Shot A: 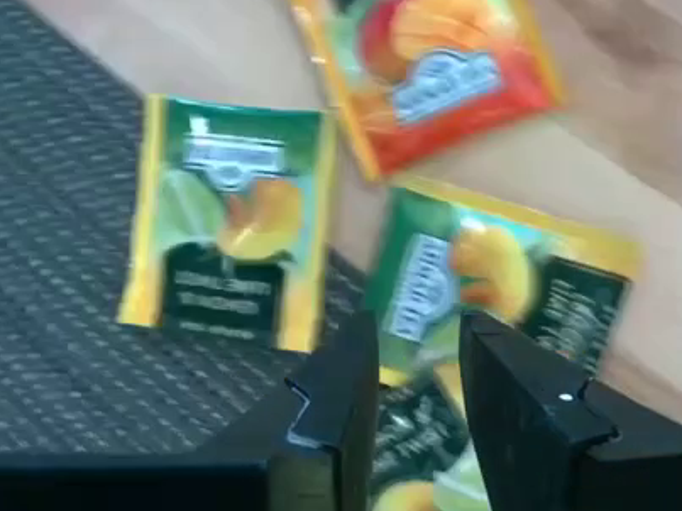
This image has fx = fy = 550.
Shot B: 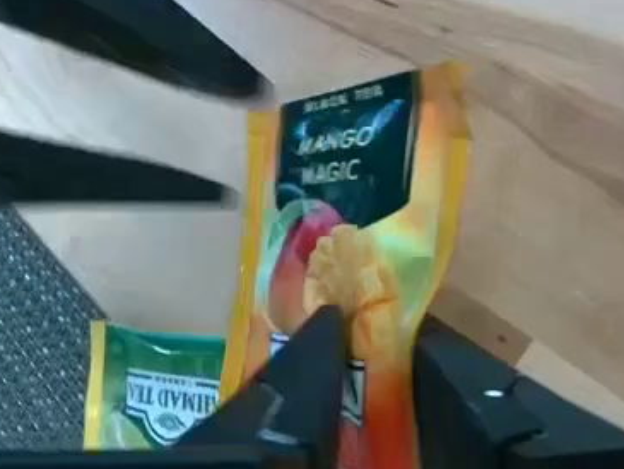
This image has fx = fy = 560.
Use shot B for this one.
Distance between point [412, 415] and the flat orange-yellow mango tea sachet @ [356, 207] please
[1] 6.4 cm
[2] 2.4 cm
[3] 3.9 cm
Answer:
3
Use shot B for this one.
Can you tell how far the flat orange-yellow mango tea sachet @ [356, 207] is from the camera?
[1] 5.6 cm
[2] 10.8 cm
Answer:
2
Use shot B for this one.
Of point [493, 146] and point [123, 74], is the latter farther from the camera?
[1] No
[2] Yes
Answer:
2
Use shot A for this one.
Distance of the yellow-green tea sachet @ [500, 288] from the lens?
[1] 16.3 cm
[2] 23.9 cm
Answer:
1
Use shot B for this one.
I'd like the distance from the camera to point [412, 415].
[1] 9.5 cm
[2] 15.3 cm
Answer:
1
